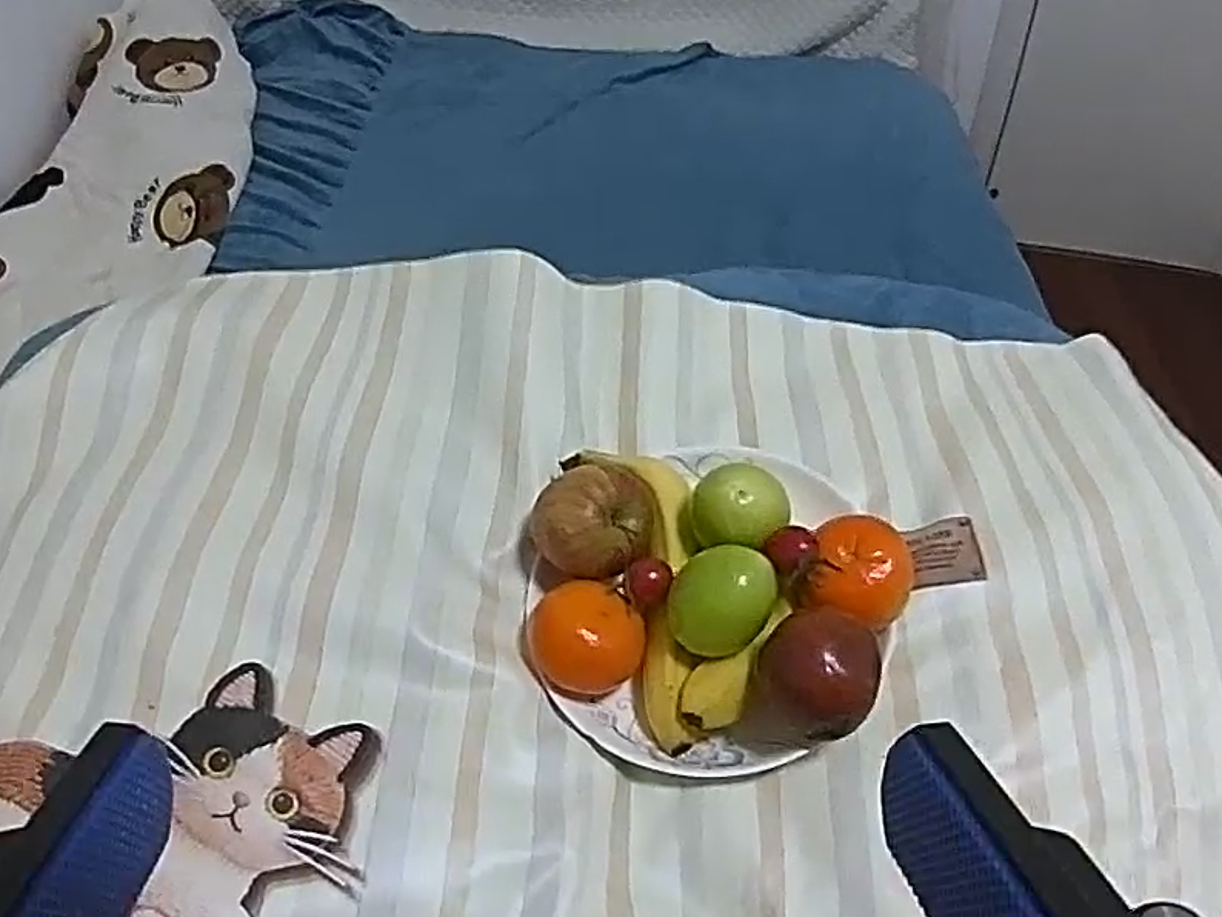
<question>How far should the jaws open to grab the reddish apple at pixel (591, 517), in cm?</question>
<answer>Maybe 7.1 cm.</answer>
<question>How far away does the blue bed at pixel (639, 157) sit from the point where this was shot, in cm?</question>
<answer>Maybe 132.9 cm.</answer>
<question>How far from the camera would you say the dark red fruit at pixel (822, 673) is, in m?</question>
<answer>0.413 m or so.</answer>
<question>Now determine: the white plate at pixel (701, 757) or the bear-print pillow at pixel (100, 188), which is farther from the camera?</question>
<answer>Looks like the bear-print pillow.</answer>
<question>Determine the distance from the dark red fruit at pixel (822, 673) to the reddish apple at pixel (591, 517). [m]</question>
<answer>Roughly 0.142 m in a straight line.</answer>
